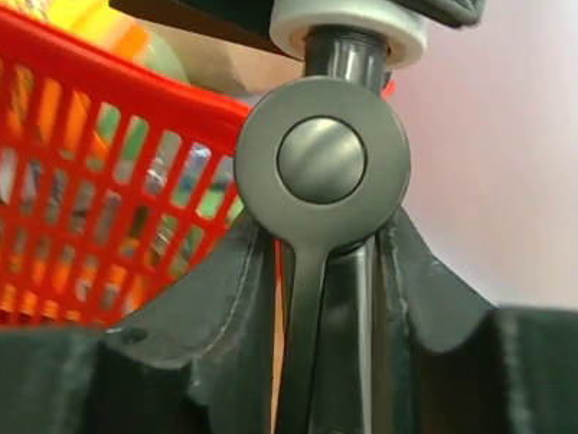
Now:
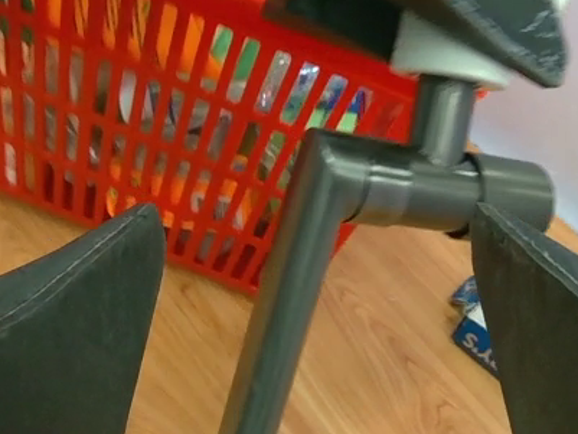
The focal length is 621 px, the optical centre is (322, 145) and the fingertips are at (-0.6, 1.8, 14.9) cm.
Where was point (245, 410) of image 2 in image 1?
out of view
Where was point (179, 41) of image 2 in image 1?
[63, 118]
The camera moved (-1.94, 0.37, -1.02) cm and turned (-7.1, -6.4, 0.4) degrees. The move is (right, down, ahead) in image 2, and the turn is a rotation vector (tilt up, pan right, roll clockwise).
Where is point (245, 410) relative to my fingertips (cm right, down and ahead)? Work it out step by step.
In image 1: out of view, so can't triangulate
Depth ≈ 18.5 cm
Right of the camera = (x − centre x) × depth / focal length = (245 − 322) × 18.5 / 621 = -2.3 cm
Down from the camera = (y − centre y) × depth / focal length = (410 − 145) × 18.5 / 621 = 7.9 cm
Offset = (right, down, depth) − fingertips = (-2.3, 7.9, 18.5) − (-0.6, 1.8, 14.9) = (-1.7, 6.1, 3.6) cm
Between the fingers? no
